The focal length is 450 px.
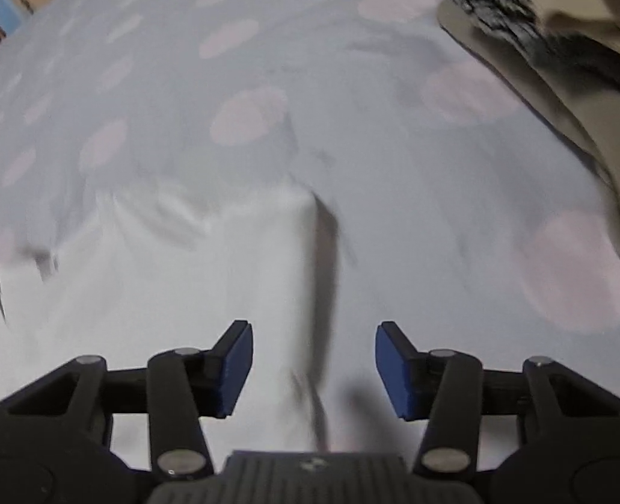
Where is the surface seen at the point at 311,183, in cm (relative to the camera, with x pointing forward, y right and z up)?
(29.1, 0.1, 4.5)

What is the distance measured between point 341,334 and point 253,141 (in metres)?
0.163

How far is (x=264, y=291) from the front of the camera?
230 millimetres

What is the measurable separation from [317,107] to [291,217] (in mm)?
119

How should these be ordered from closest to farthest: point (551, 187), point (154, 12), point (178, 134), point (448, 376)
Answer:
1. point (448, 376)
2. point (551, 187)
3. point (178, 134)
4. point (154, 12)

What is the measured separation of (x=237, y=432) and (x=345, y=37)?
312mm

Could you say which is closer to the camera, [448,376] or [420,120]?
[448,376]

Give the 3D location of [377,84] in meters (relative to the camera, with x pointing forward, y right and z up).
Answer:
(0.315, 0.050, 0.125)

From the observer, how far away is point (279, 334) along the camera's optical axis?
0.708 ft

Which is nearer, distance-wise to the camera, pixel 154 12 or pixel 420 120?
pixel 420 120

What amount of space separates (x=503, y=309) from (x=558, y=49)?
0.457ft

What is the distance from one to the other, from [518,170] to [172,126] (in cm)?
27.1

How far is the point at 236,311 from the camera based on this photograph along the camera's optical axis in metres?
0.231

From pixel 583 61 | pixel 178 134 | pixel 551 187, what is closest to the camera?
pixel 583 61

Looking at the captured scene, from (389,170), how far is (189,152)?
0.510ft

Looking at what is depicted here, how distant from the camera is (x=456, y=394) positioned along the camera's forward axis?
7.9 cm

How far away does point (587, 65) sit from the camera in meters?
0.185

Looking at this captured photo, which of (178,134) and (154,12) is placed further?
(154,12)

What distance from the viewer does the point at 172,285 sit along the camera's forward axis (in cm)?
25.7

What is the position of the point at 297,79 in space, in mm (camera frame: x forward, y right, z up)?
(343, -10, 139)

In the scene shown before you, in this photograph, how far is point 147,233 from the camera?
29.3 centimetres

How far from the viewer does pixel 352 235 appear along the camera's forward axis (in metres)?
0.264

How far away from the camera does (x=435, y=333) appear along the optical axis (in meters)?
0.222
